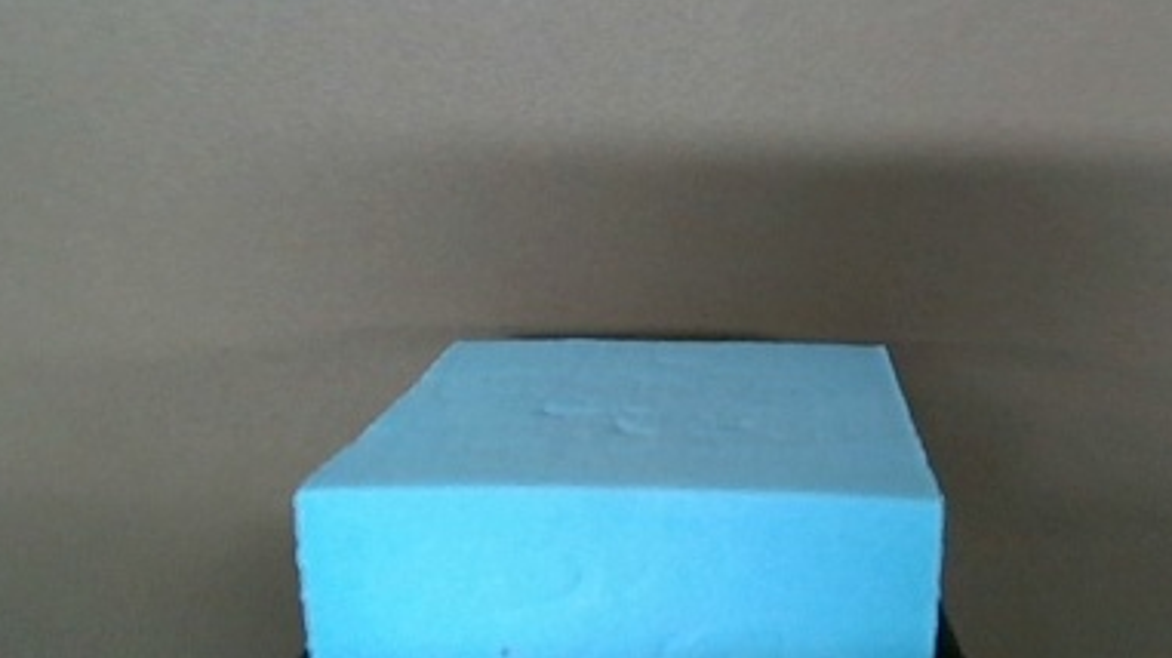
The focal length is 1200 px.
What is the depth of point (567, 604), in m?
0.11
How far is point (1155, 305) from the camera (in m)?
0.18
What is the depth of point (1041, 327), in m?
0.18
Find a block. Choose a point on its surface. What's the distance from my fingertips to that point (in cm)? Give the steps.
Where the fingertips would meet: at (651, 605), depth ≈ 16.4 cm
Block: at (616, 579), depth ≈ 11.0 cm
Ahead = object depth - fingertip depth = 11.0 - 16.4 = -5.4 cm
Right of the fingertips ≈ 0.0 cm
Down from the fingertips ≈ -2.3 cm
Straight-line distance = √(ahead² + right² + down²) = √((-5.4)² + 0.0² + (-2.3)²) = 5.9 cm
